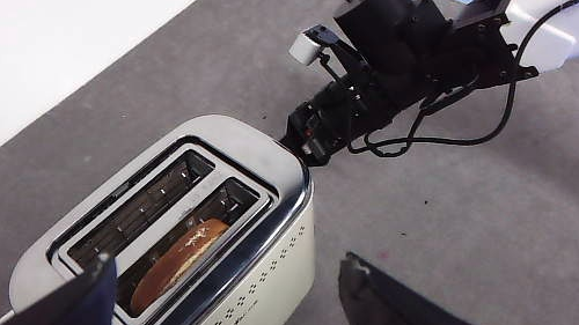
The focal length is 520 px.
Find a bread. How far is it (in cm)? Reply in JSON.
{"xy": [193, 243], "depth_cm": 41.9}
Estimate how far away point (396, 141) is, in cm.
66.3
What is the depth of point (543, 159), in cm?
63.6
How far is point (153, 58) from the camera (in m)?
0.867
